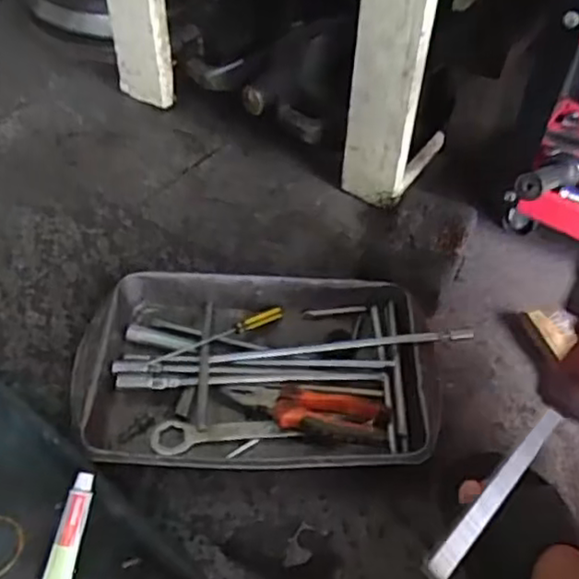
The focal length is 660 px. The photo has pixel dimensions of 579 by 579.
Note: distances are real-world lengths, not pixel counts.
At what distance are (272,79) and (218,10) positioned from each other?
246 millimetres

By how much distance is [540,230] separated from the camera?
0.894 m

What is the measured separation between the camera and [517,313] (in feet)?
2.578

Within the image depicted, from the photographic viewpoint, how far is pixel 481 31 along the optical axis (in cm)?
86.7

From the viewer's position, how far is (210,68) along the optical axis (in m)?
1.065

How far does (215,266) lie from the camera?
0.860 meters

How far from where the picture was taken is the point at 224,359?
2.353ft

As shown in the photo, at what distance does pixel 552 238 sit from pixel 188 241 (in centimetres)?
49.2

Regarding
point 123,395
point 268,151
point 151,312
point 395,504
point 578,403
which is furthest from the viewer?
point 268,151

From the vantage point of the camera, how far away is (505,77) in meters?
0.846

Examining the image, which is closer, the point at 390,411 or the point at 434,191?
the point at 390,411

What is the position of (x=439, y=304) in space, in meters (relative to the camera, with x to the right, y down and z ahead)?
(0.182, 0.020, 0.781)

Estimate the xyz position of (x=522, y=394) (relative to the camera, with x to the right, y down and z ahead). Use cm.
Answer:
(26.6, 12.0, 72.6)

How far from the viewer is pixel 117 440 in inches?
26.57

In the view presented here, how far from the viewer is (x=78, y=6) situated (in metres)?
1.223

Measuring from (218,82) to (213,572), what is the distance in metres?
0.752

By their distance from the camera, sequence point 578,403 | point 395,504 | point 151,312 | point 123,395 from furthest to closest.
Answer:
point 151,312 > point 123,395 > point 395,504 > point 578,403

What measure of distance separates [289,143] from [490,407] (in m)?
0.489

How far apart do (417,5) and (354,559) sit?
1.914ft

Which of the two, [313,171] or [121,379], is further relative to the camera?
[313,171]

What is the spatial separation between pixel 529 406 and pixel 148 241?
516mm

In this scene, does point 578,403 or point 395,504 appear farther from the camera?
point 395,504

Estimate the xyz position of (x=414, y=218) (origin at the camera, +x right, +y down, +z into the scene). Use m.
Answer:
(0.167, -0.091, 0.865)
